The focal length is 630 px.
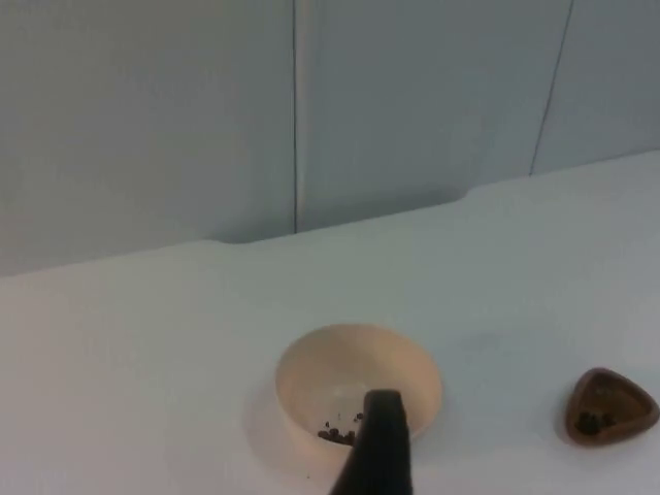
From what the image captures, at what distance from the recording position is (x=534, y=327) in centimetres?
71.6

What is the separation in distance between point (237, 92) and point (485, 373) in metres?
0.412

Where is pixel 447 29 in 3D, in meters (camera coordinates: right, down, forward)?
(0.139, -0.283, 0.786)

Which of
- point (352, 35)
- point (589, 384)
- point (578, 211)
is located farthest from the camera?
point (578, 211)

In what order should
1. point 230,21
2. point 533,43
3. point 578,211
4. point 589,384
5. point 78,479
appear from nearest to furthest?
point 78,479 → point 589,384 → point 230,21 → point 533,43 → point 578,211

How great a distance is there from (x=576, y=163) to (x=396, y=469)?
105.0 cm

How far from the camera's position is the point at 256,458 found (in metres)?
0.556

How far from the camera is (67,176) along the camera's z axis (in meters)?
0.705

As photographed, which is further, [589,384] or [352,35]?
[352,35]

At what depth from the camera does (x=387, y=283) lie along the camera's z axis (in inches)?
30.46

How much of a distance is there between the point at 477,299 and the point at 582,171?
41.9cm

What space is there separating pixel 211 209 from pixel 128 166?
4.79 inches

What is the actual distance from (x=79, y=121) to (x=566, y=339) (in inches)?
22.59

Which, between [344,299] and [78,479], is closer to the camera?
[78,479]

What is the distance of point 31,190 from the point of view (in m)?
0.698

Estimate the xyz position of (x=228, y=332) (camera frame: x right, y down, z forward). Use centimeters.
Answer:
(-11.5, 8.0, 68.9)

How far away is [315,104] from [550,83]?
1.201ft

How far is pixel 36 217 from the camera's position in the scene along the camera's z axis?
2.360ft

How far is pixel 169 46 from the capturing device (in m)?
0.661

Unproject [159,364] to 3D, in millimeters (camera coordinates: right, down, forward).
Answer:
(-177, 107, 645)

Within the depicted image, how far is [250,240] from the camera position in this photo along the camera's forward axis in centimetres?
86.2

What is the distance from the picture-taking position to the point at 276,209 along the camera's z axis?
33.48 inches

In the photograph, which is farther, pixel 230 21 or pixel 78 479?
pixel 230 21
